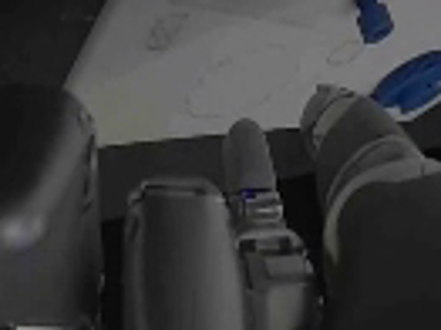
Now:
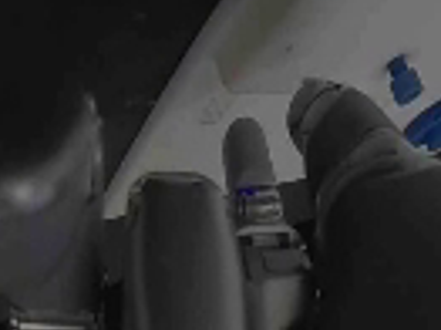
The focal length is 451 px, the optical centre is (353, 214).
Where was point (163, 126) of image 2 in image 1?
[103, 46]
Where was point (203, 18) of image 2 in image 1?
out of view
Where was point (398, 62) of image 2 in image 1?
out of view
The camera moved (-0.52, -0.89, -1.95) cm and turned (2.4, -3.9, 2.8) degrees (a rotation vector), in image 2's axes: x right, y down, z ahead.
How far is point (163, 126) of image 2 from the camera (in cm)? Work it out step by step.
Same point in image 1: (103, 46)
Lens distortion: too large to triangulate
Depth by eye ≈ 16.8 cm
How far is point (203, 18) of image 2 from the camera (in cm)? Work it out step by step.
Same point in image 1: out of view, so can't triangulate
Depth by eye ≈ 13.9 cm
